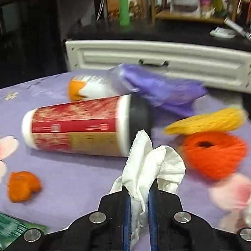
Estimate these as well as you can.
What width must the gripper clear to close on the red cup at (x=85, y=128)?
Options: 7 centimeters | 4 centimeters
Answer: 7 centimeters
